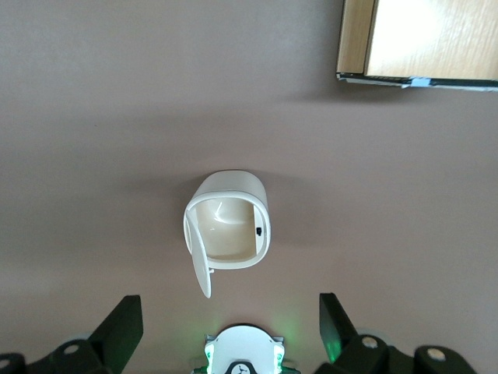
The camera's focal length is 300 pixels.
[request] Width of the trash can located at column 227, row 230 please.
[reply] 13.6cm
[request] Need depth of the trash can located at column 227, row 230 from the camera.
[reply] 58.8cm
